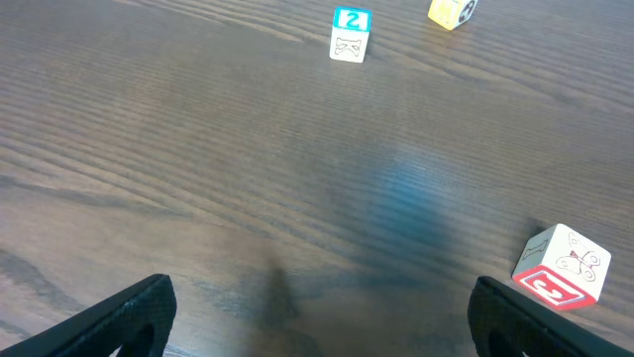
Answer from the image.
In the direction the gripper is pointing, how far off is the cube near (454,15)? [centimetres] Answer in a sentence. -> The along-axis distance from the fingertips to the cube near (454,15) works out to 26.3 centimetres.
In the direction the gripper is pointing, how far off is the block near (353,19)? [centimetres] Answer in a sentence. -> The along-axis distance from the fingertips to the block near (353,19) works out to 21.5 centimetres.
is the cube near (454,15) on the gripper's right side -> yes
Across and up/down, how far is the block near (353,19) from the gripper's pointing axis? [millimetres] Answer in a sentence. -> To line the gripper up with the block near (353,19) in its own frame, it should move 27 millimetres right and 74 millimetres up.
